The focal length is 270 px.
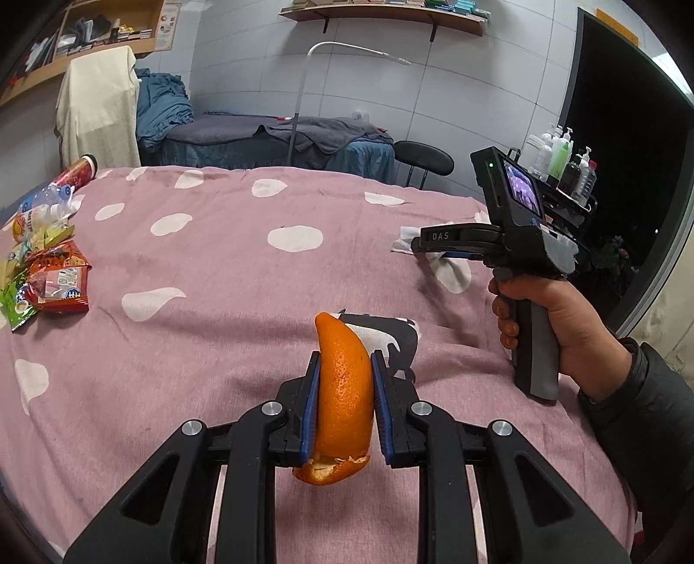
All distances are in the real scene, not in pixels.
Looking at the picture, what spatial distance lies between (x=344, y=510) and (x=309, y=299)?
173 millimetres

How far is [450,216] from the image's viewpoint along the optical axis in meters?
0.414

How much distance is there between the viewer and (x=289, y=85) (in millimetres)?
1380

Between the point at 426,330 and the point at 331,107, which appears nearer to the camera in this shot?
the point at 426,330

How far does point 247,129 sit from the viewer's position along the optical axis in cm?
93.9

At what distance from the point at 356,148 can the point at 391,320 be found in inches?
34.61

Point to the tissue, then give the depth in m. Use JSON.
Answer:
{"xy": [451, 270], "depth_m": 0.322}

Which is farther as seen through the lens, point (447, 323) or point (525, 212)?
point (447, 323)

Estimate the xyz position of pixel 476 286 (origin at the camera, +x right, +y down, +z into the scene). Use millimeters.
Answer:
(169, -7, 326)

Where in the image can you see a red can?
(80, 172)

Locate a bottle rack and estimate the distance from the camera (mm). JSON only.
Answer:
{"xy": [564, 173], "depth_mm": 670}

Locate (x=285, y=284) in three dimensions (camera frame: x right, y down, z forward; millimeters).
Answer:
(-60, -6, 251)

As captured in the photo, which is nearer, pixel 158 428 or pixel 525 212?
pixel 158 428

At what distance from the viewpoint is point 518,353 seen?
184mm

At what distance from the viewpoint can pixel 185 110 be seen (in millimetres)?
1235

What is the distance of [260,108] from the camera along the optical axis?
5.142ft

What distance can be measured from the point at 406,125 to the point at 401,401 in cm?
150.4

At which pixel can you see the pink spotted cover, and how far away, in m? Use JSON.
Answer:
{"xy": [208, 313], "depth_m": 0.186}

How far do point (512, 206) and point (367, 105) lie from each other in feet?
4.832

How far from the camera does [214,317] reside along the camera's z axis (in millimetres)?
185

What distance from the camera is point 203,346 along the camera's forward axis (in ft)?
0.575
